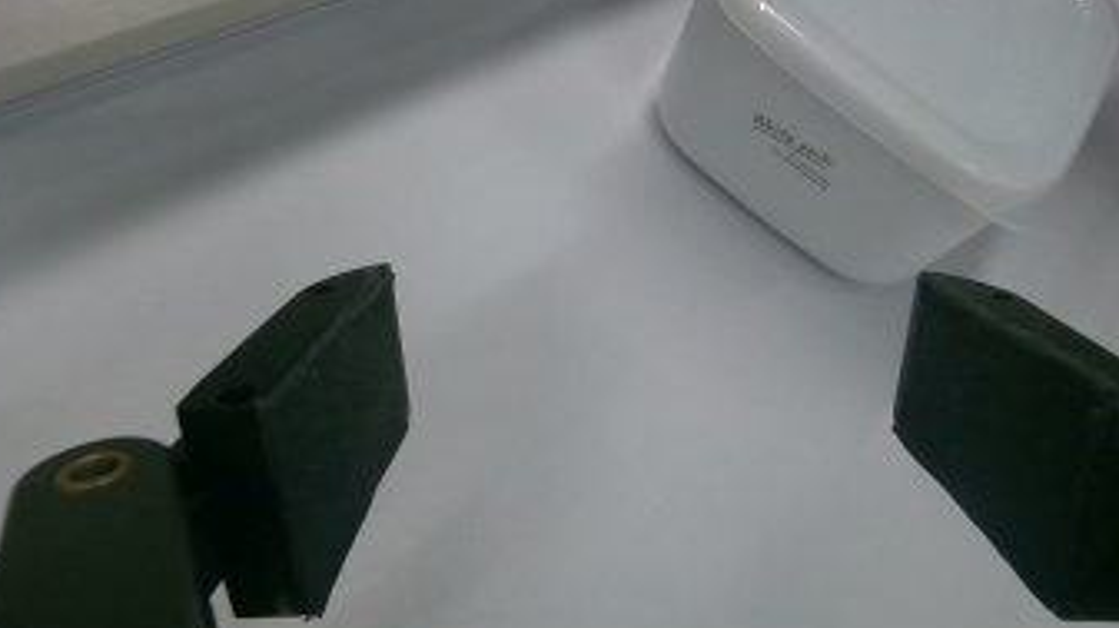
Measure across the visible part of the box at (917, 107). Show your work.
True size ≈ 12.3 cm
Edges: (659, 107), (1097, 107)
Apparent size = 1097 − 659 = 438 px
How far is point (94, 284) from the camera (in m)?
0.169
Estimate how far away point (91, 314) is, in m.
0.166
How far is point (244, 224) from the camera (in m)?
0.186
